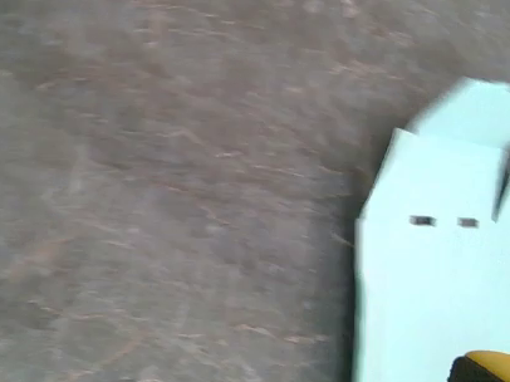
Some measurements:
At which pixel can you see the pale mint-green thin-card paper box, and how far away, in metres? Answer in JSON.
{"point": [460, 302], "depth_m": 0.296}
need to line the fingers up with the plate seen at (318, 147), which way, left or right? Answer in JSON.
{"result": null}
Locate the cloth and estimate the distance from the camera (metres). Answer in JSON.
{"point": null, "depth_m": null}
